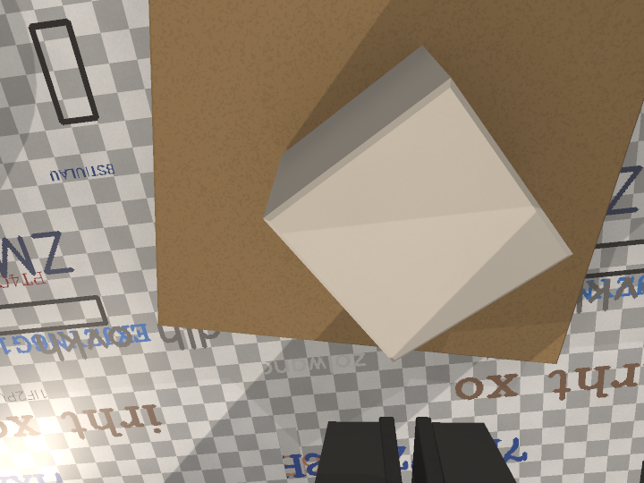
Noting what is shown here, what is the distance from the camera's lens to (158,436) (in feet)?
0.95

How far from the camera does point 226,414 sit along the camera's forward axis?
28.1 cm

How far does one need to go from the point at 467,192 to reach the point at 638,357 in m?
0.17

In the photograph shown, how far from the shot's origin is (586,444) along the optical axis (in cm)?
28.2

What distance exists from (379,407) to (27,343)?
16.2 centimetres

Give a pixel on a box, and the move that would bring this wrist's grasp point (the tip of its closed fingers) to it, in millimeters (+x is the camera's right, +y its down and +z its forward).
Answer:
[315, 64], offset (-14, -89, 97)

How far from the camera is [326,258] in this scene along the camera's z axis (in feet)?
0.51

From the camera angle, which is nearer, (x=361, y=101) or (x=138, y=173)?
(x=361, y=101)

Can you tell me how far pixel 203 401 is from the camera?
0.28m

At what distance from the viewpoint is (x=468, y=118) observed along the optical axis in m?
0.14

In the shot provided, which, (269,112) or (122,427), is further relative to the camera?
(122,427)

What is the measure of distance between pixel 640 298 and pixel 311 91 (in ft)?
0.54

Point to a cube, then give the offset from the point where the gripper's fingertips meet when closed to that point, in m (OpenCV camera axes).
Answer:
(410, 209), offset (0.010, -0.040, 0.057)

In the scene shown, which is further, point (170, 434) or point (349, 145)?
point (170, 434)

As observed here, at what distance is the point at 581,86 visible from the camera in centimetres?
18.9

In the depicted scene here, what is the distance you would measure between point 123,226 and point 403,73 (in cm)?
13.2

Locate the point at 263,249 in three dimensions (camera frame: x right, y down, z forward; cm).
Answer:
(-2.1, 0.3, 21.8)

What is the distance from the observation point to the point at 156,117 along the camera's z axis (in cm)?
19.8

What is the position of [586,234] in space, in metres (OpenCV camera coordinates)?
(0.094, -0.002, 0.211)
